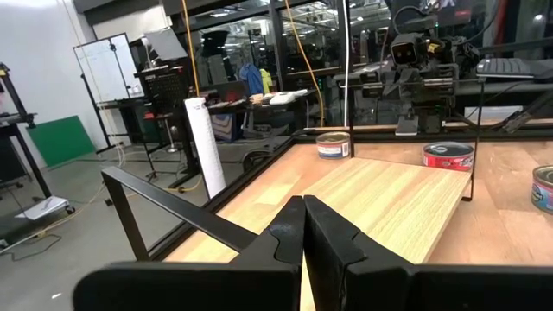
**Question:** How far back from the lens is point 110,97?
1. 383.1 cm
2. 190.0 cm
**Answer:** 1.

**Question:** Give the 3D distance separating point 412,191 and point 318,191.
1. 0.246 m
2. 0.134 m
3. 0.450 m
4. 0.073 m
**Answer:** 2.

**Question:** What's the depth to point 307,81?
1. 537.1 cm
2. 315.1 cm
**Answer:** 2.

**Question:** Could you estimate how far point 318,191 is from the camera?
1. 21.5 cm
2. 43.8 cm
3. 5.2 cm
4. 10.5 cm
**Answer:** 2.

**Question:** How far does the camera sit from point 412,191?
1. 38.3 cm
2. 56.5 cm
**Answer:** 1.

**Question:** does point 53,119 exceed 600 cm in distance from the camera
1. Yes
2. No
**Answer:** 2.

